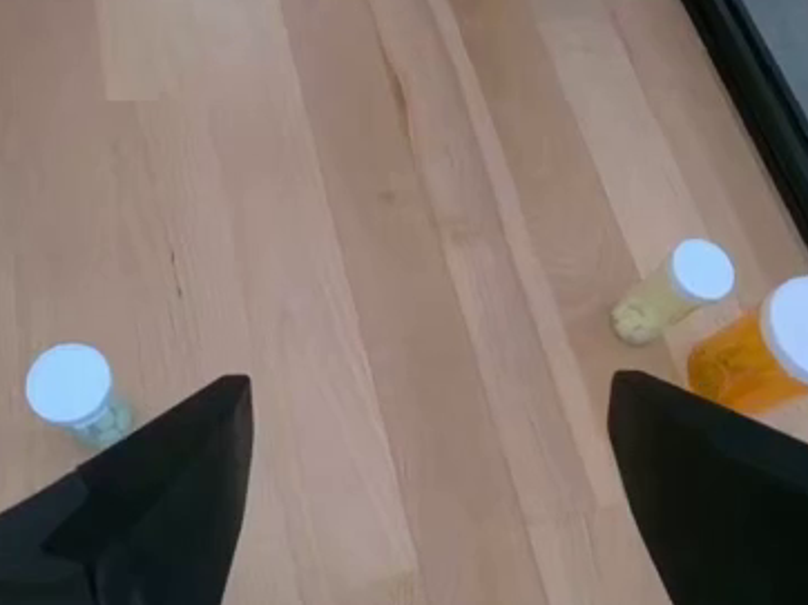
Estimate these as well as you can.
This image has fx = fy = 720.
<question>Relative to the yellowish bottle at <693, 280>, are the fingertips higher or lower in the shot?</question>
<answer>lower</answer>
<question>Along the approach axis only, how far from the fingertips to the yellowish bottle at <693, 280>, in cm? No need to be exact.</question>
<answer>17</answer>
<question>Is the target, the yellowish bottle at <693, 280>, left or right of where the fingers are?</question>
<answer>right</answer>
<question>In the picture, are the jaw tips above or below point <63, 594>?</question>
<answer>above</answer>
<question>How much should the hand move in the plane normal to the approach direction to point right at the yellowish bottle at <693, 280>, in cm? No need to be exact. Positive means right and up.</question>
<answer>[11, -4]</answer>
